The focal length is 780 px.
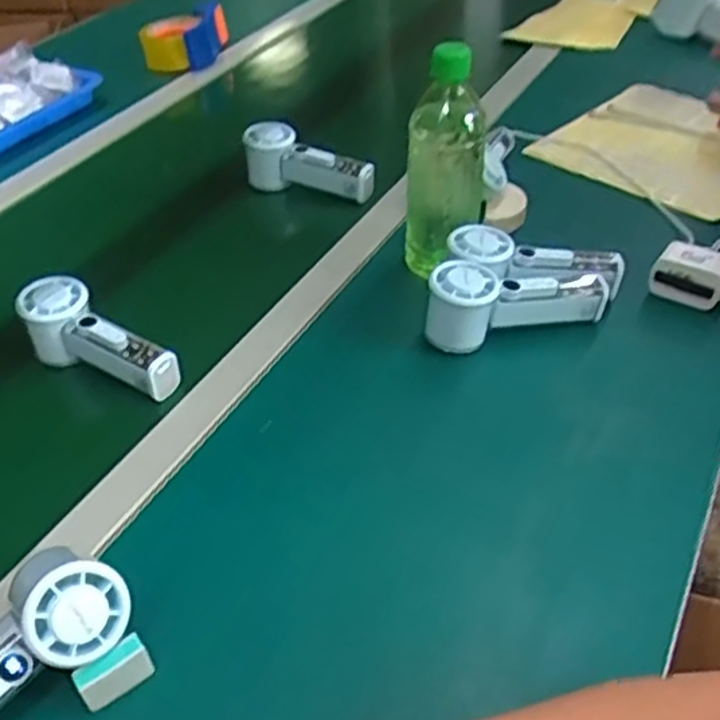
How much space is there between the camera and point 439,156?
648 mm

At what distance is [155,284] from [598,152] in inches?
23.92

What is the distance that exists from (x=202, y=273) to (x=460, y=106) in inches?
20.41

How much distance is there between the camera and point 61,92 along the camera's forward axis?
3.509 ft

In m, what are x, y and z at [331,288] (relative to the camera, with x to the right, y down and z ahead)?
(-0.031, -0.076, 0.829)

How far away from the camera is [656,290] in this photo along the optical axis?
0.705 meters

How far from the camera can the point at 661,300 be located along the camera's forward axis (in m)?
0.709

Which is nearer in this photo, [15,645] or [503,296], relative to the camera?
[15,645]

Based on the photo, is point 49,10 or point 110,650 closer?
point 110,650

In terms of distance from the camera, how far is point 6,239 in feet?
3.491

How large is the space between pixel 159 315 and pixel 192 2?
49.7 centimetres

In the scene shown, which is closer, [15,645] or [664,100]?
[15,645]

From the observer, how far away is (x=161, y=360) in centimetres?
61.1

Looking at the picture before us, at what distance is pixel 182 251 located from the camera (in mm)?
1058

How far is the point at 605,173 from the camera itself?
2.905 ft

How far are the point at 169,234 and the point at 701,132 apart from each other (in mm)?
680

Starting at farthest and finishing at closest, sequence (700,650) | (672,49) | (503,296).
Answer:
(672,49) > (700,650) > (503,296)

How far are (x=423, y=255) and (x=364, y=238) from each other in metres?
0.086

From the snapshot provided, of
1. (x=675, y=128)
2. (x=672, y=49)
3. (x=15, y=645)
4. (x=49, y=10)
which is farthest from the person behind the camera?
(x=49, y=10)

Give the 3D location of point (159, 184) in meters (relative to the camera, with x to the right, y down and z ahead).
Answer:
(-0.257, -0.224, 0.998)

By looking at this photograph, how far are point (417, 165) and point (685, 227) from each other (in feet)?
1.071

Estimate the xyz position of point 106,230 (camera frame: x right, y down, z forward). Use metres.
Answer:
(-0.344, -0.176, 1.059)

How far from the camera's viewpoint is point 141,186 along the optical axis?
1.006m
